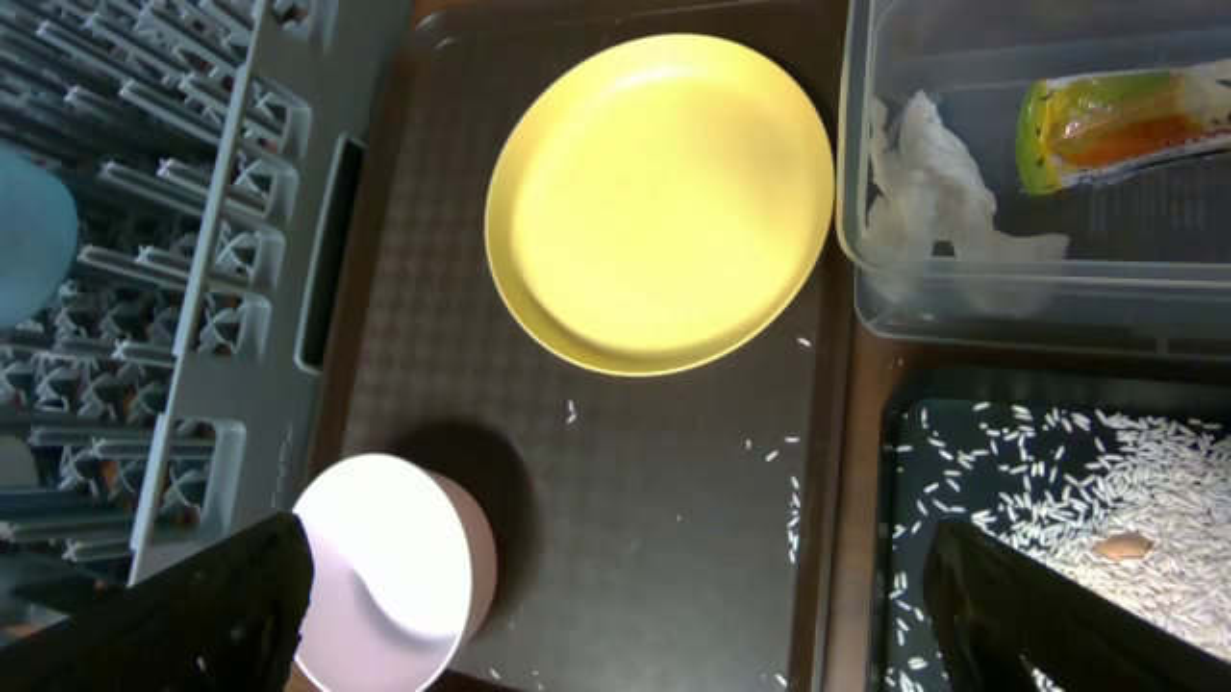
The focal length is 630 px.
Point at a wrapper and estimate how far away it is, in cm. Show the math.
Pixel: (1118, 120)
Edge pixels: (1118, 72), (1130, 168)
Apparent size = sqrt((1130 - 1118)^2 + (168 - 72)^2) = 97 px
Physical size: about 4.0 cm
Depth = focal length * physical size / apparent size = 630 * 4.0 / 97 = 26.0 cm
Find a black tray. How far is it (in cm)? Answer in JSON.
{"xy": [1080, 481], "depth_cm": 25.3}
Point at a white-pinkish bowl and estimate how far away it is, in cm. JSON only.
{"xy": [383, 579], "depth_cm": 35.2}
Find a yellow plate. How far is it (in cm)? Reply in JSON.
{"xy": [664, 202], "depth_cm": 33.7}
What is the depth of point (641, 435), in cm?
31.9
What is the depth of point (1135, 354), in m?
0.250
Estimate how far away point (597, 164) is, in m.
0.355
